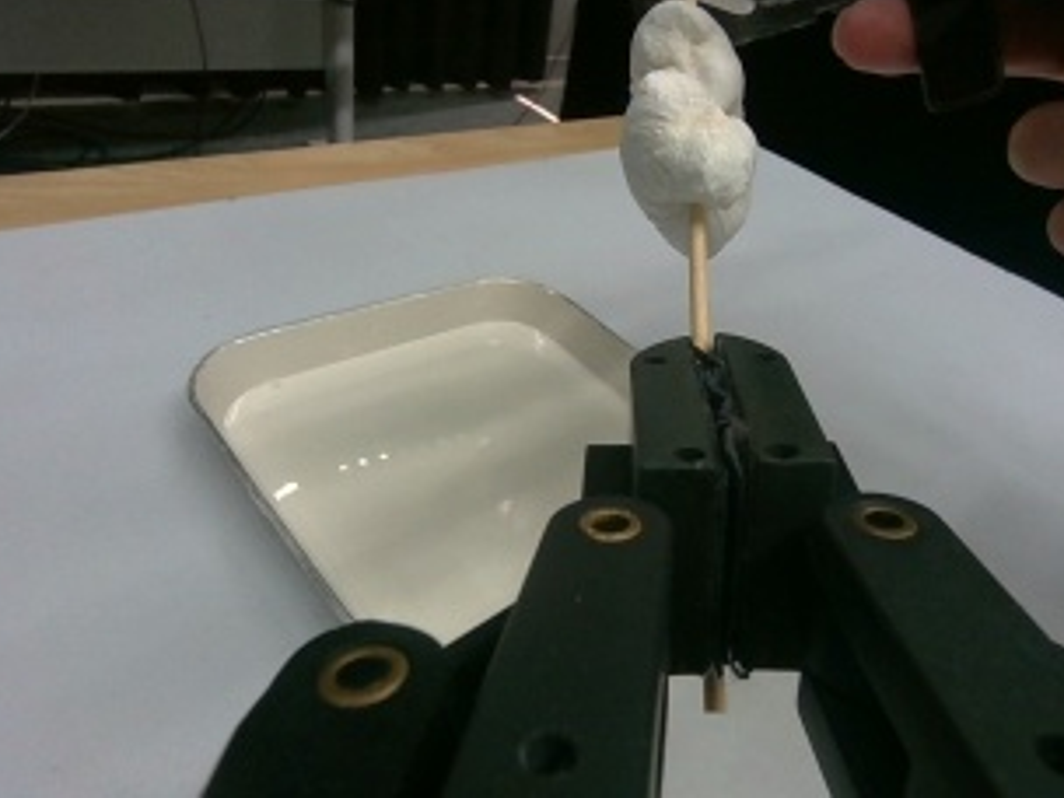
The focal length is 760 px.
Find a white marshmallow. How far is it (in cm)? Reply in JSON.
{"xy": [677, 40], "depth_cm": 15.0}
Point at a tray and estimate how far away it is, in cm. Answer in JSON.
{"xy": [404, 414], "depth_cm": 27.0}
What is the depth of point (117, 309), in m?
0.285
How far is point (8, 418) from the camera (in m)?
0.233
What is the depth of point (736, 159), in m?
0.138
